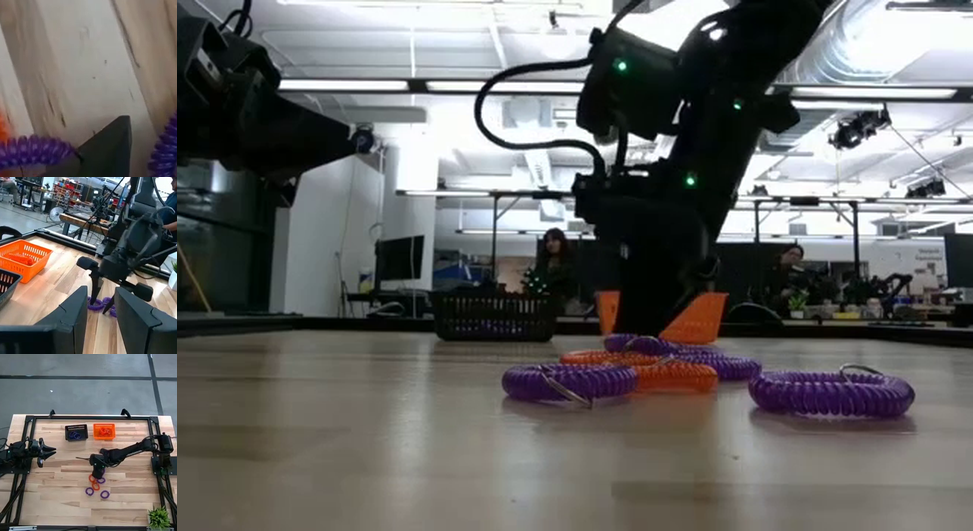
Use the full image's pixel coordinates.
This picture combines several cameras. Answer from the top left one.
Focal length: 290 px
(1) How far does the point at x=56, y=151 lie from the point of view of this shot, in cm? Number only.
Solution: 10.1
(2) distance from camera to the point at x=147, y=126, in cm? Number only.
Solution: 10.4
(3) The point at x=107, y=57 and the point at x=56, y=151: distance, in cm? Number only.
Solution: 3.7
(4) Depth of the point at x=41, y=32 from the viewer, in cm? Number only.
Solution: 10.9
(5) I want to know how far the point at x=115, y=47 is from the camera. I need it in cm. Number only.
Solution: 10.5
